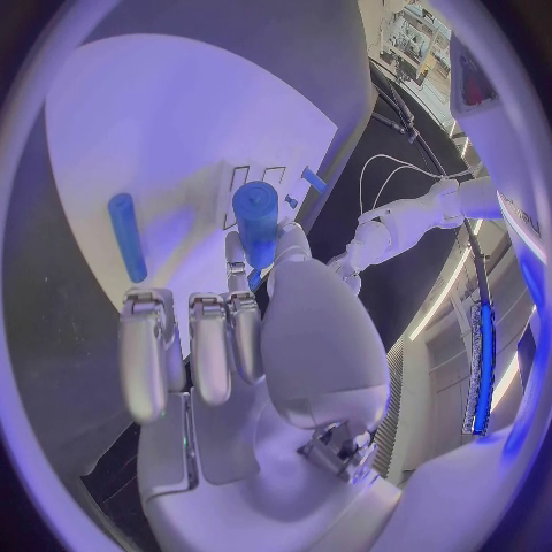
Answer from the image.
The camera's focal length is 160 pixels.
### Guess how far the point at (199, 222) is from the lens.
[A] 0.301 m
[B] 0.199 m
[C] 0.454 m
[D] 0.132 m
D

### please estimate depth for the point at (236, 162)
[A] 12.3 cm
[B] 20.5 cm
A

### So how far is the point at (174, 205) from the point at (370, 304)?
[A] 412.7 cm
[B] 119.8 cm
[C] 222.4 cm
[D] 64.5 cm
B

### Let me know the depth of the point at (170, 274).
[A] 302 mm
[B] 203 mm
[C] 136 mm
C

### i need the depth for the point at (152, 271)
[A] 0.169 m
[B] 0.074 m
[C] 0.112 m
C

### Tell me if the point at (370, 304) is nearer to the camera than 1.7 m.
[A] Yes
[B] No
A

